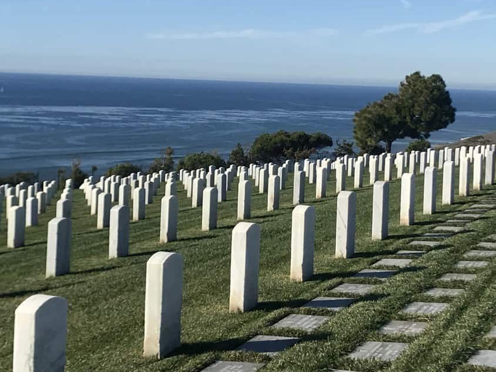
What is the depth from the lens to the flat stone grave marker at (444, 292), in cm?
673.4
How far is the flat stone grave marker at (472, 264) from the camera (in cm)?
789.1
